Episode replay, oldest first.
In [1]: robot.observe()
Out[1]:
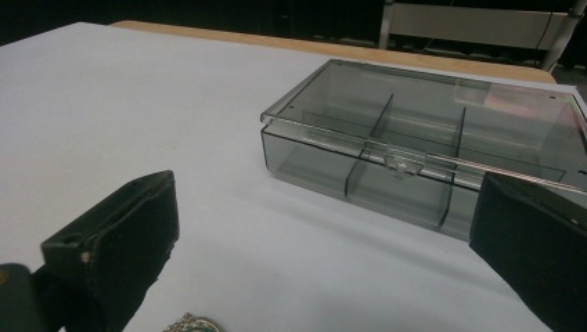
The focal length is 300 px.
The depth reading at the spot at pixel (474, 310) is 6.0 inches.
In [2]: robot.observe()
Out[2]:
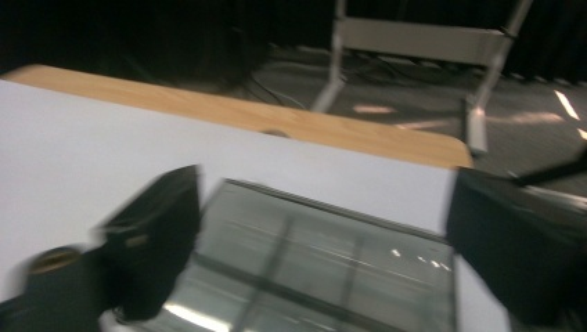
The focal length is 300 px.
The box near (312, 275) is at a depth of 9.4 inches.
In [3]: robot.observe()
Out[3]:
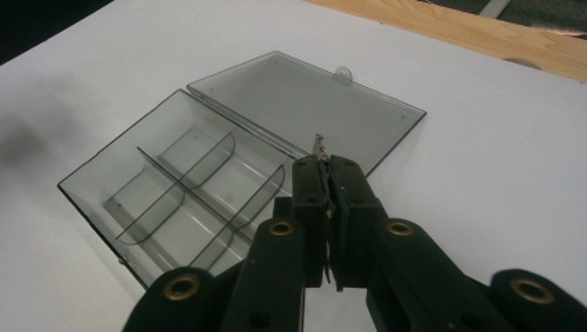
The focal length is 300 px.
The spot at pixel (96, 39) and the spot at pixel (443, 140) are 18.0 inches apart.
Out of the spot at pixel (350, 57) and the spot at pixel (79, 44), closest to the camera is the spot at pixel (350, 57).
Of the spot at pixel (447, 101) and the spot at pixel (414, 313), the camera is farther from the spot at pixel (447, 101).
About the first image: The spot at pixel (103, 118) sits 12.1 inches from the camera.
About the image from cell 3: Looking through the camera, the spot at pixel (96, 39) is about 16.2 inches away.
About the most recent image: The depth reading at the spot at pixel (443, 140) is 10.1 inches.
